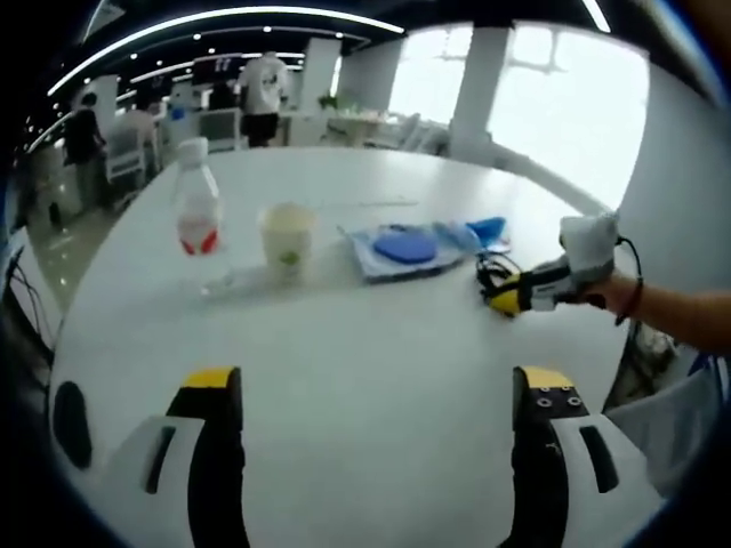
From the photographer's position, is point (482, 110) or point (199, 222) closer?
point (199, 222)

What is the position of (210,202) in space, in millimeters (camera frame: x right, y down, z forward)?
(-156, -63, 186)

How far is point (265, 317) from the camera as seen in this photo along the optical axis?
23.8 cm

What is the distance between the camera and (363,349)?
0.233 m

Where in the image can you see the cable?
(491, 274)

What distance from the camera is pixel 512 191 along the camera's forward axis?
39.66 inches

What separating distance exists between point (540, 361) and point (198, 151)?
1.470 ft

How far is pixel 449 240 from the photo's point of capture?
0.415m

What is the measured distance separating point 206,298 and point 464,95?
3.435m

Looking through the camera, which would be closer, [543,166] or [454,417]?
[454,417]

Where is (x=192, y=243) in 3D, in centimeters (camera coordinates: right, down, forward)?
(-18.0, -2.5, 19.0)

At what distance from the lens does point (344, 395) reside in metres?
0.190

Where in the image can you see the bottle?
(197, 212)

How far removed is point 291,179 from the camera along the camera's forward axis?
566 millimetres

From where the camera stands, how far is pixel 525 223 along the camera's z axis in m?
0.654

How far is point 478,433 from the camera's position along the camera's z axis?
0.563 feet

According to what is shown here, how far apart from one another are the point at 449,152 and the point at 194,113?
2.168 m

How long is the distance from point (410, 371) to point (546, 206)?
1239 millimetres

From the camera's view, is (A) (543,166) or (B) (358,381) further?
(A) (543,166)
